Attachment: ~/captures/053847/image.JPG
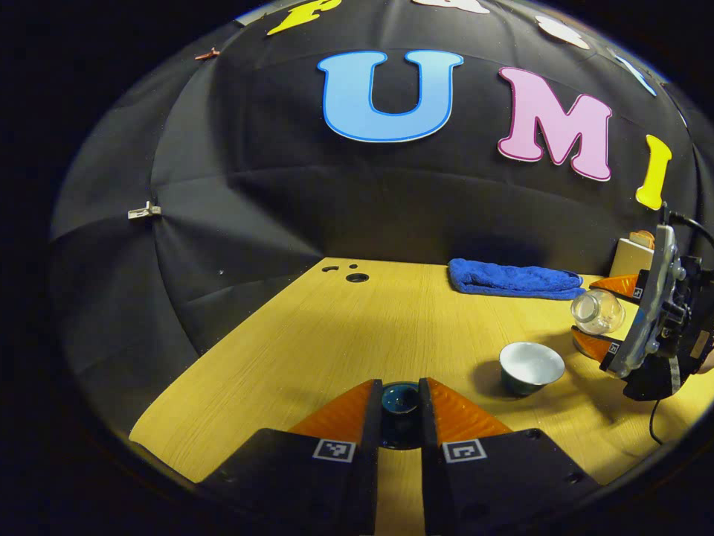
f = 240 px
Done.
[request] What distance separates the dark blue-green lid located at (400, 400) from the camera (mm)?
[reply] 117
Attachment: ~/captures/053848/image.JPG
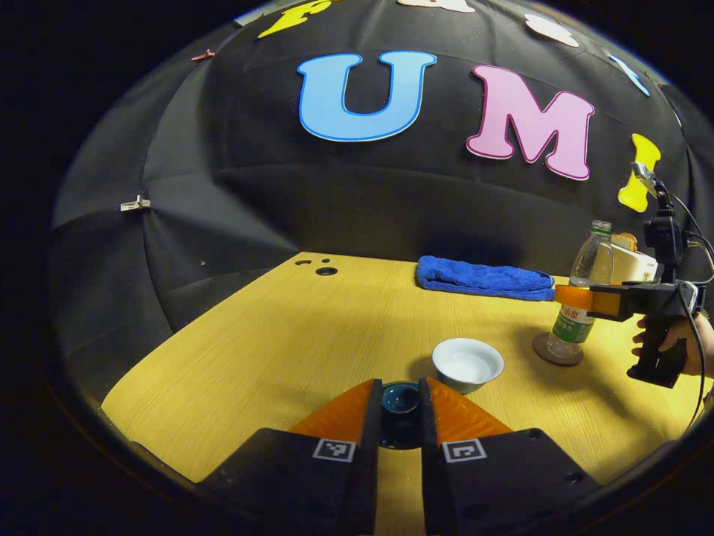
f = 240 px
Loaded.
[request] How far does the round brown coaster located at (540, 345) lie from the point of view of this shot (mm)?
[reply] 275
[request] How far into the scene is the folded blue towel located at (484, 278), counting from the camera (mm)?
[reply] 523
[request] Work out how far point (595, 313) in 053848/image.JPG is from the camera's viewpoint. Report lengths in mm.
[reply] 157
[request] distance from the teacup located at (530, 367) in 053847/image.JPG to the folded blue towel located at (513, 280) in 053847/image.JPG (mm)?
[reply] 349
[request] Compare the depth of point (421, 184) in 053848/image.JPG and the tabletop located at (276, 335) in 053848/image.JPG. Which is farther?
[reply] point (421, 184) in 053848/image.JPG
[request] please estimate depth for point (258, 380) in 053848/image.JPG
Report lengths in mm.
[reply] 246
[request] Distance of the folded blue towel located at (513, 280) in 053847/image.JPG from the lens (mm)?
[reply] 495
